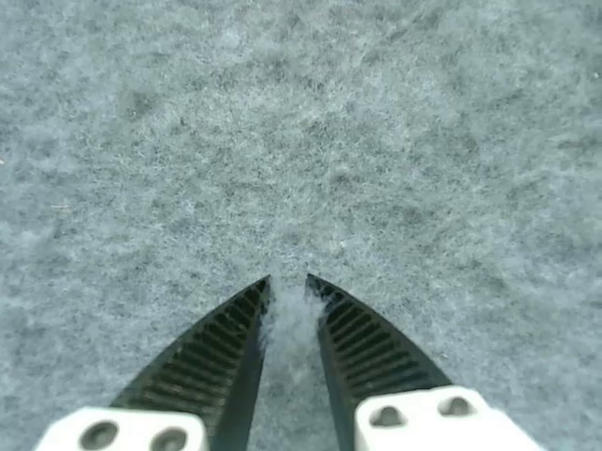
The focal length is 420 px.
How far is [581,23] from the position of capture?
0.139m

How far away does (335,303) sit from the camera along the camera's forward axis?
0.120m

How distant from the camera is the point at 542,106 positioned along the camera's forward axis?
137 millimetres

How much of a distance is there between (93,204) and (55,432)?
8.5 centimetres

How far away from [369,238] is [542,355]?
64 millimetres

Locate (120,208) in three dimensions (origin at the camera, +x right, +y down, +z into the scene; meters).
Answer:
(-0.058, -0.005, 0.138)

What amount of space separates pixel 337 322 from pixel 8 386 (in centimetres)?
10.8

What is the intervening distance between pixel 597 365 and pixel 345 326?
0.275 feet

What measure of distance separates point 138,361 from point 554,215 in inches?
5.46

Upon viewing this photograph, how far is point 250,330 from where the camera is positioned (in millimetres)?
106

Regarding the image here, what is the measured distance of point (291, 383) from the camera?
0.132 m

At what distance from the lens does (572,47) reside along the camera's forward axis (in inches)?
5.45

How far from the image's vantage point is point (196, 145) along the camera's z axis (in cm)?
14.0

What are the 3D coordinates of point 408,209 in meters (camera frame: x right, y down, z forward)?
(0.034, -0.005, 0.136)

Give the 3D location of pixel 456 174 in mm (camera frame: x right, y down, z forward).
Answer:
(50, -16, 136)

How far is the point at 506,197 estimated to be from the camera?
0.443ft

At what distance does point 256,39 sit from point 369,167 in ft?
0.187

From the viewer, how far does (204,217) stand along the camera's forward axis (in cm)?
13.7
